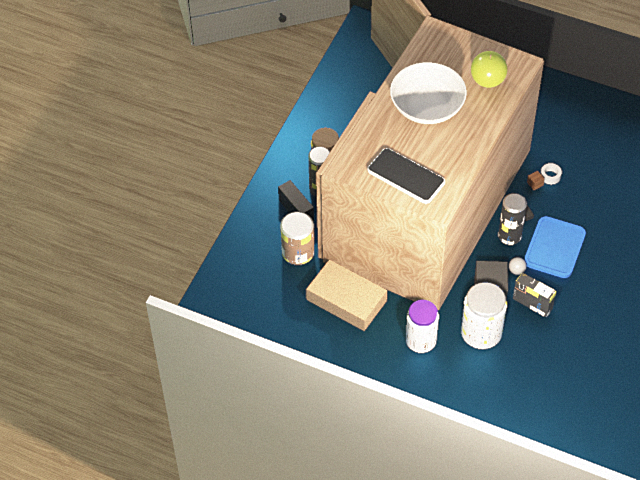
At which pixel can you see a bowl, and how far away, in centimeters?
(428, 92), 344.9 centimeters

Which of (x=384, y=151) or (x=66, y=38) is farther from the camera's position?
(x=66, y=38)

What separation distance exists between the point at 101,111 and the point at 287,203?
1575mm

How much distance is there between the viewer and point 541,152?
3.764 meters

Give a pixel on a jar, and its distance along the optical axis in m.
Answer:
[483,315], 3.345 m

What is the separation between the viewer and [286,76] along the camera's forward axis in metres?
5.130

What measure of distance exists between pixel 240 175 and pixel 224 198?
10.0 cm

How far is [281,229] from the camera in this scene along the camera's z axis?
3516 mm

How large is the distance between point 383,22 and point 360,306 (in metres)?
0.779

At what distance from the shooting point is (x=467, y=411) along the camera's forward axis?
337.0 centimetres

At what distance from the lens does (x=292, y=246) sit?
11.573ft

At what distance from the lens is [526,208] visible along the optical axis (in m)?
3.654

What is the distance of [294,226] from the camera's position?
3516 millimetres

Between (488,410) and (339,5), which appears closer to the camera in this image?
(488,410)

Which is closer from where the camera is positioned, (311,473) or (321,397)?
(321,397)

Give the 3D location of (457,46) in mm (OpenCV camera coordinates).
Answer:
(308, -434, 3530)

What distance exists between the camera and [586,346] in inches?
136.14

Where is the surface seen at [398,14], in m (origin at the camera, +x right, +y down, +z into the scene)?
(0.186, -0.535, 3.734)

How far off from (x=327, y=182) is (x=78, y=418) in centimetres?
143.7
